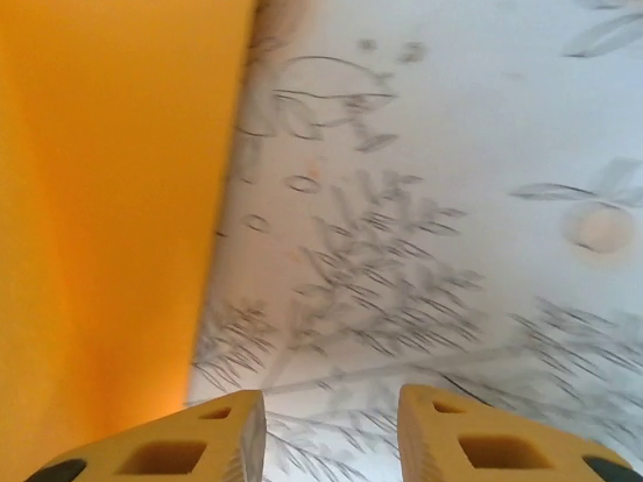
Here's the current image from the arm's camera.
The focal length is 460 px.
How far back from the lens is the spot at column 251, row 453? About 0.082 metres
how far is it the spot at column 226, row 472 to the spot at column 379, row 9 About 0.083 metres
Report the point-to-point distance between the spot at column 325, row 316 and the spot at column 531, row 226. About 0.048 metres
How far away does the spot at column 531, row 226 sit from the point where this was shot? About 0.084 metres
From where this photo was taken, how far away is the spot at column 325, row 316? About 0.106 metres
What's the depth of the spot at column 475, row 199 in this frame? About 0.087 metres
